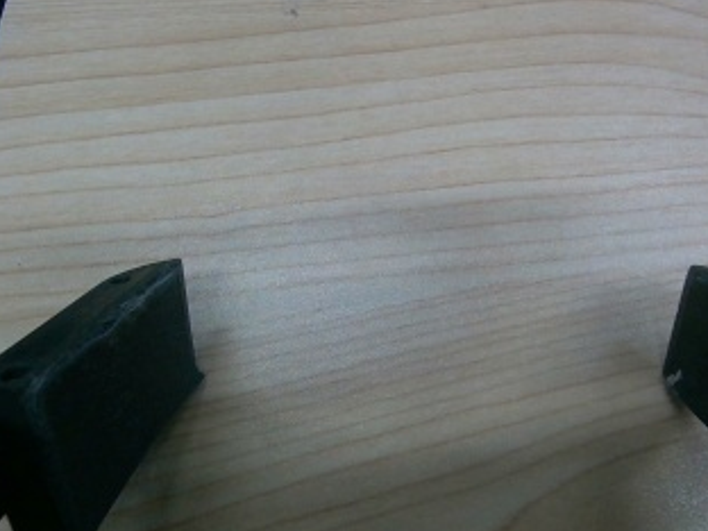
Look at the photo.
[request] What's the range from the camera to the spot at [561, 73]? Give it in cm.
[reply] 12.6
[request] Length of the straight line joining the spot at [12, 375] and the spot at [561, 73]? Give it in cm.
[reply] 13.1
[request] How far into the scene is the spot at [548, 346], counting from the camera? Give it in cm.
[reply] 9.7
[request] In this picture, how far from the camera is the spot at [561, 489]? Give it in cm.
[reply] 8.7
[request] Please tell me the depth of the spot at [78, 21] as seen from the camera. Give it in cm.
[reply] 14.2
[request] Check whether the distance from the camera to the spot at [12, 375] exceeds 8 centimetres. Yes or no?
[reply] No
